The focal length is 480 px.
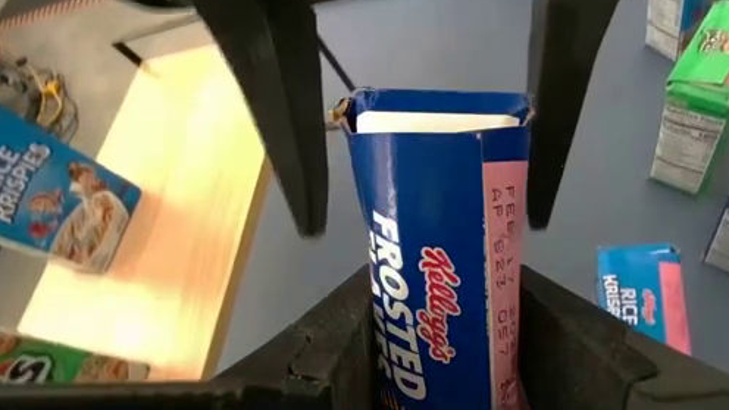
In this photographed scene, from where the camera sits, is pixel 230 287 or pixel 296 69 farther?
pixel 230 287

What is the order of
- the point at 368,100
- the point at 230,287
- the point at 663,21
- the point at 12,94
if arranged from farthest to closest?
1. the point at 12,94
2. the point at 663,21
3. the point at 230,287
4. the point at 368,100

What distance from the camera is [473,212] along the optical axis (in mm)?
78

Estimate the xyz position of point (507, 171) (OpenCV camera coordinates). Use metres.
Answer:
(0.025, -0.006, 0.080)

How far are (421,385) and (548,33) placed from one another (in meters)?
0.08

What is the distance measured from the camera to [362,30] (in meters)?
0.60

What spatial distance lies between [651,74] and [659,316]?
281mm

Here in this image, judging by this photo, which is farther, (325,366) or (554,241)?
(554,241)

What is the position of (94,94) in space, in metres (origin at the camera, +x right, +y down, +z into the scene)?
(-1.387, -0.570, 2.553)

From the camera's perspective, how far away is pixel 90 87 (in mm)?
2607

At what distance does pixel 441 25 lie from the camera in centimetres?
54.7

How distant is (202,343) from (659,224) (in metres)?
0.34

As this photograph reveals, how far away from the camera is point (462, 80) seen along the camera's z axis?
0.50 meters

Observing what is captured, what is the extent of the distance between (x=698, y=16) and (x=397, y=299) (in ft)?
1.37

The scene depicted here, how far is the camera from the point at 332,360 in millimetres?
64

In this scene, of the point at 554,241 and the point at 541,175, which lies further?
the point at 554,241

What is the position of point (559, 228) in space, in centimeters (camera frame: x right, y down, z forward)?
(16.1, 1.9, 38.2)

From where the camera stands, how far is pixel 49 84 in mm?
2732

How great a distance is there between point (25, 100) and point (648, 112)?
3215 millimetres

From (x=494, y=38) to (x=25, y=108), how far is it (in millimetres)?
3006

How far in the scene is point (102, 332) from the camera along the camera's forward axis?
1.133 ft

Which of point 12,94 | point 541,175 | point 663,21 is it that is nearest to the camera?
point 541,175

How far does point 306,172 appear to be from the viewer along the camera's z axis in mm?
119
